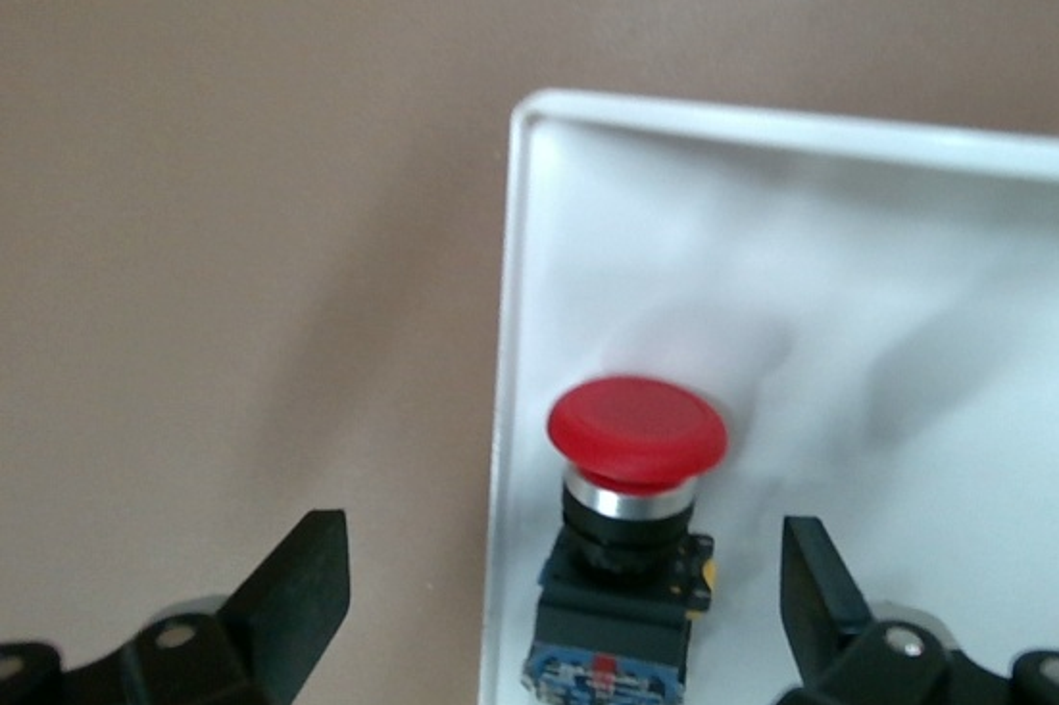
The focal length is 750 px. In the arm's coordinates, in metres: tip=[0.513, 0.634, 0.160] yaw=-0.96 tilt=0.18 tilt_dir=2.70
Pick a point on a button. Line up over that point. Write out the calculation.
Button: at (635, 431)
Spot straight below the gripper: (571, 534)
Error right in the picture: about 0.014 m
Error up in the picture: about 0.024 m
Picture right, in the arm's axes = (cos(yaw), sin(yaw)) = (cos(-0.96), sin(-0.96)) = (0.574, -0.819)
Picture up, in the arm's axes = (-sin(yaw), cos(yaw)) = (0.819, 0.574)
Move = error right * picture right + error up * picture up = 0.014 * (0.574, -0.819) + 0.024 * (0.819, 0.574) = (0.028, 0.002) m
Goal = tip + move = (0.513, 0.634) + (0.028, 0.002) = (0.541, 0.636) m
Length of the move = sqrt(0.028^2 + 0.002^2) = 0.028 m
Lined up already (within 0.02 m)? 0.028 >= 0.02, so no
